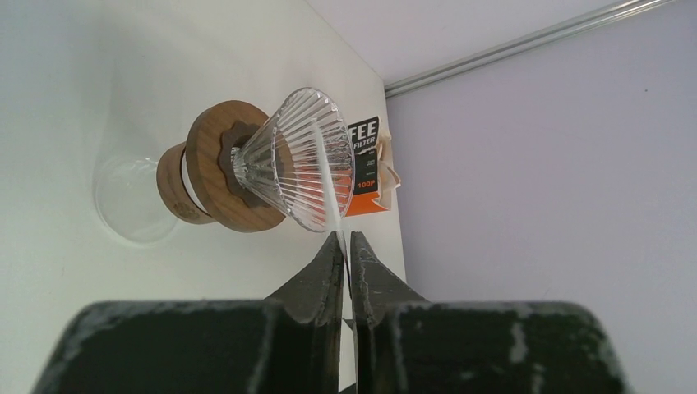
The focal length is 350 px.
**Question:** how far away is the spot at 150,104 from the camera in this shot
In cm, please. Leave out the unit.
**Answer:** 35.8

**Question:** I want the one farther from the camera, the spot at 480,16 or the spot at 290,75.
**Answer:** spot at 480,16

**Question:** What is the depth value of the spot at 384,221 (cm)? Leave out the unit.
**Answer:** 81.0

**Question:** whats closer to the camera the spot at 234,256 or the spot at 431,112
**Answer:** spot at 234,256

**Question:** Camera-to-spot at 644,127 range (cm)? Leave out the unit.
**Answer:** 72.3

